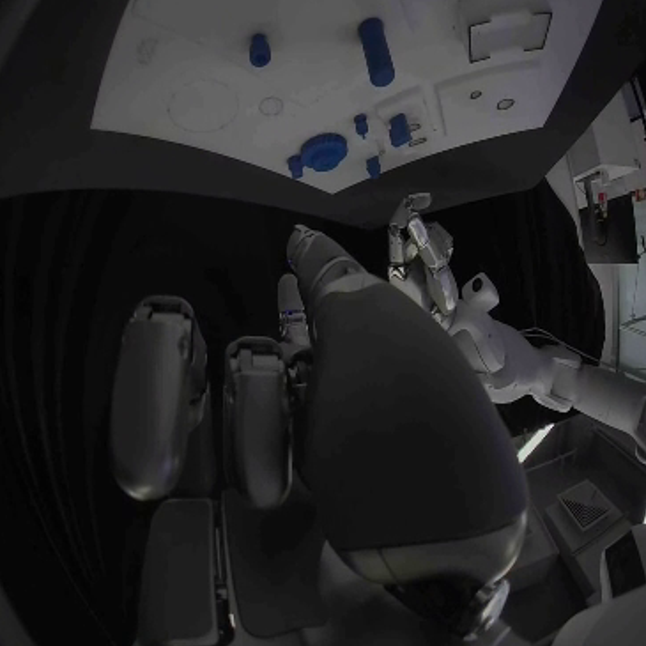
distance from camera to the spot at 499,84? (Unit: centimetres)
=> 14.9 centimetres
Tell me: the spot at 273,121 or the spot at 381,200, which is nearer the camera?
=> the spot at 273,121
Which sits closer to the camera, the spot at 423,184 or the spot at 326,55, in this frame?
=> the spot at 326,55
